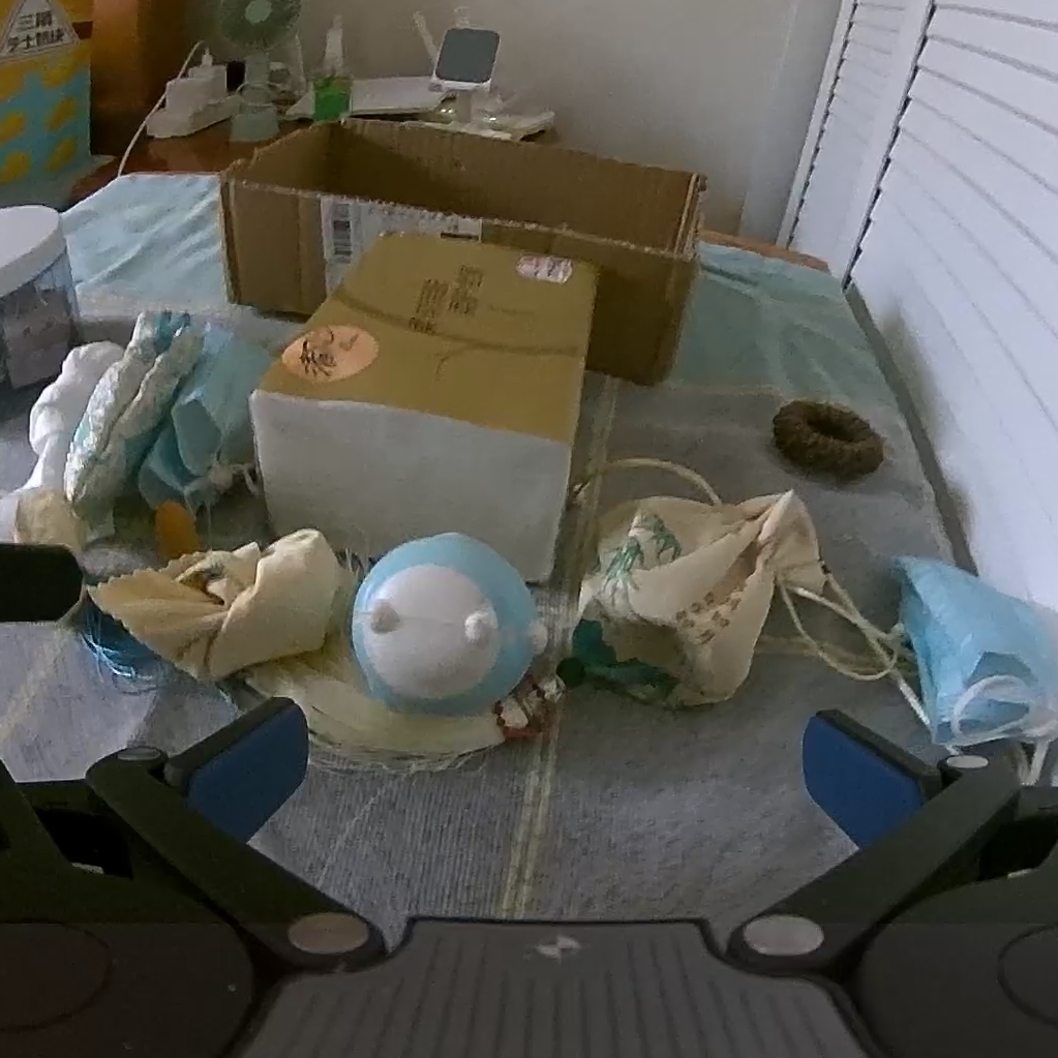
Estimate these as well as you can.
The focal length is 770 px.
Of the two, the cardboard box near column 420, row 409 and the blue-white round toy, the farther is the cardboard box.
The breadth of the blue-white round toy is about 4cm.
